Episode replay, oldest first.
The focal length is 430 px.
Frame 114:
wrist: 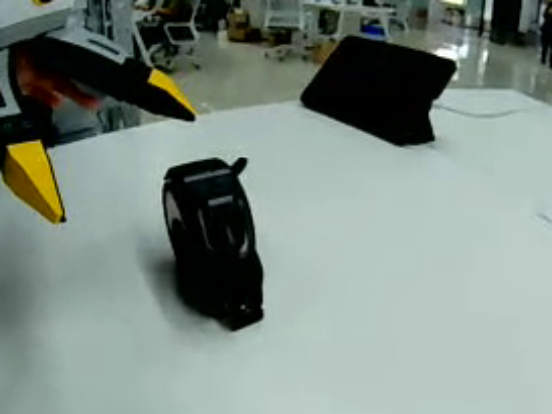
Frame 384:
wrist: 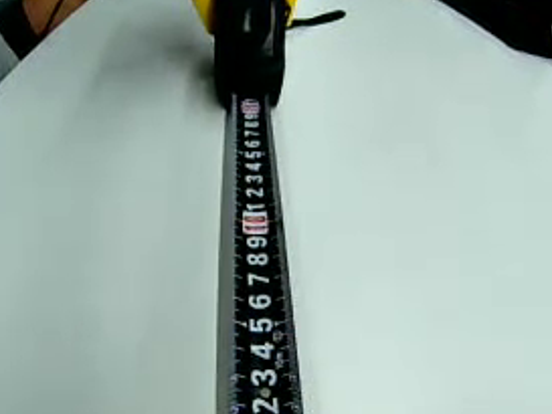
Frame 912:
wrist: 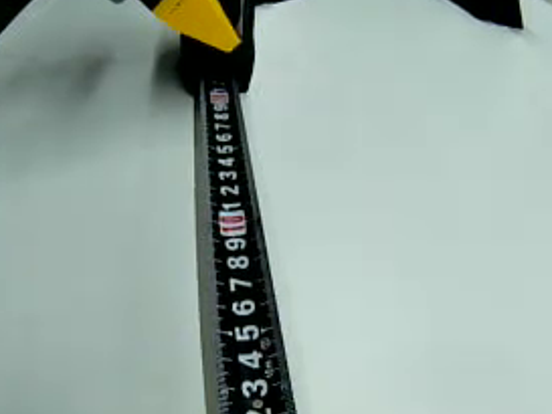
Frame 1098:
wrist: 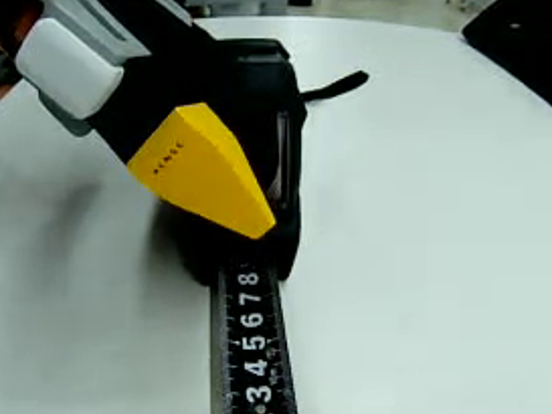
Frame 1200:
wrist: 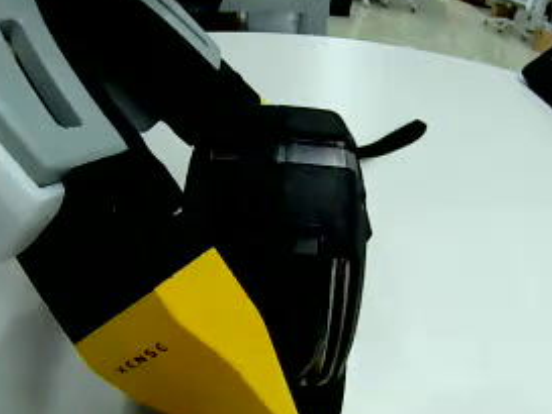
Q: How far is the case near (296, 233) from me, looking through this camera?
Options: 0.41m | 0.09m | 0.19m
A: 0.09m
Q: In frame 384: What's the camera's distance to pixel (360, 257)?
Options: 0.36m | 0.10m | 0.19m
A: 0.19m
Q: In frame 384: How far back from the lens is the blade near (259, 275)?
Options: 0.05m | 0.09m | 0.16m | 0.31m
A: 0.16m
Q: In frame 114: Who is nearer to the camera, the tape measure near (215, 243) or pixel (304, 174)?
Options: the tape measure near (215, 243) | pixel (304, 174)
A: the tape measure near (215, 243)
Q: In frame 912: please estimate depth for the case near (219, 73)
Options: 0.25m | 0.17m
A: 0.25m
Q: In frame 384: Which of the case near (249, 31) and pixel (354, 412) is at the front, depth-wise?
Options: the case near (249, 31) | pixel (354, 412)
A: pixel (354, 412)
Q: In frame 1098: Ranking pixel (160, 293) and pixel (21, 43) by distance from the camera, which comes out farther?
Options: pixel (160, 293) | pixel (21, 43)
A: pixel (160, 293)
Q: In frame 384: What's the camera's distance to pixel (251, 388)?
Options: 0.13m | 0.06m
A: 0.13m
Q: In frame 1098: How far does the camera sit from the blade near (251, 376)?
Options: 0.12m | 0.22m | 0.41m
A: 0.12m
